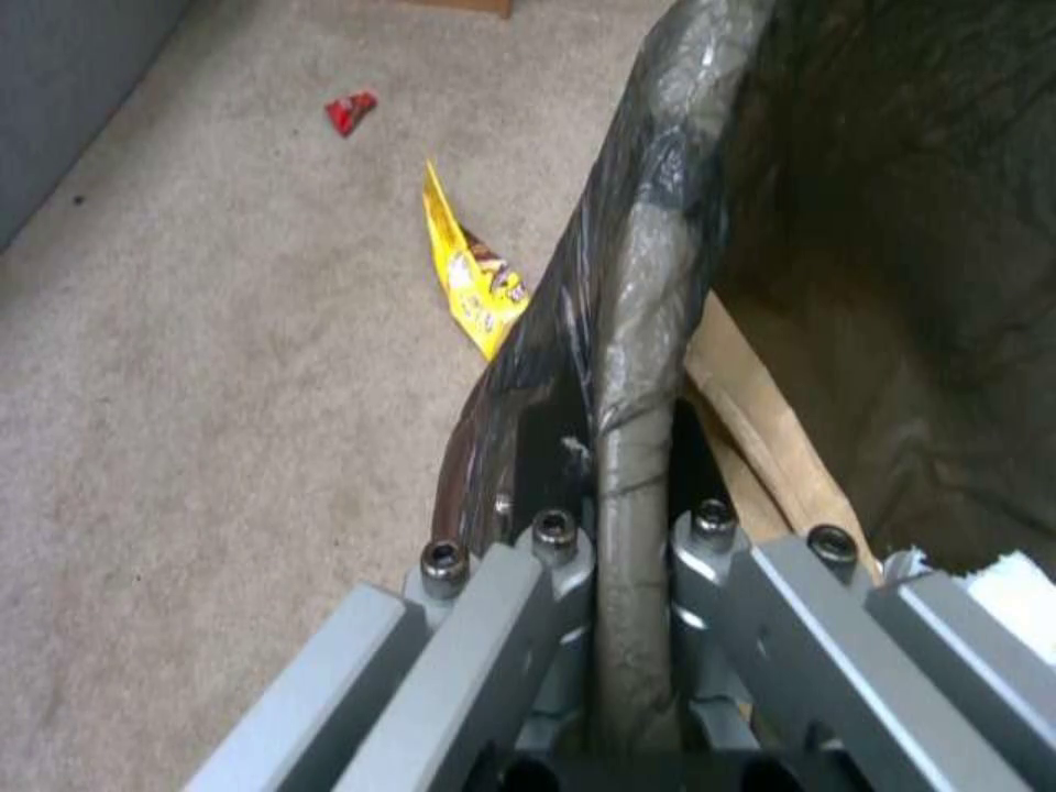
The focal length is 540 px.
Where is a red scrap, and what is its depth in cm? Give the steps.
Pixel: (347, 111)
Opposite edges: (332, 122), (376, 100)
Apparent size = √((376 - 332)² + (122 - 100)²) = 49 px
Physical size ≈ 6.5 cm
Distance from the camera = focal length · physical size / apparent size = 540 · 6.5 / 49 = 71.6 cm
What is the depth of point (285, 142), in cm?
67.0
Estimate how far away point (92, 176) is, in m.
0.622
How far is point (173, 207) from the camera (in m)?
0.604
